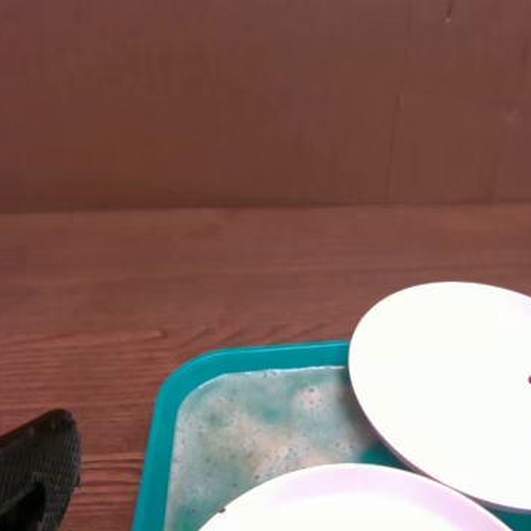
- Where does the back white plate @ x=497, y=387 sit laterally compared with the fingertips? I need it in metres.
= right by 0.130
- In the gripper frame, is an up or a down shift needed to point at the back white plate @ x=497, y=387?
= down
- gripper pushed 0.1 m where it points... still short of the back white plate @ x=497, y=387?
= yes
